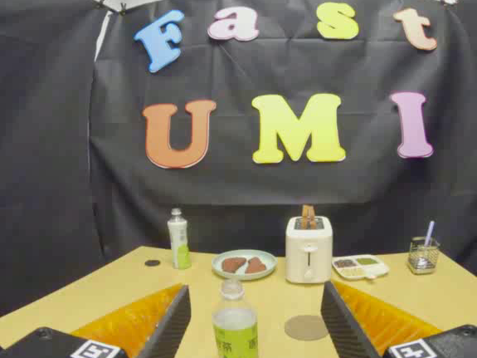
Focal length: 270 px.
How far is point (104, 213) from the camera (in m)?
1.015
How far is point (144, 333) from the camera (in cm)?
9.2
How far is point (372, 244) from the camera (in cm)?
94.3
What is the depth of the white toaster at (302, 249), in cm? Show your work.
True size ≈ 11.9 cm
Endpoints: (286, 249), (332, 249)
Size in pixels = 332 − 286 = 46 px
Depth = focal length × true size / size in pixels = 270 × 11.9 / 46 = 69.8 cm
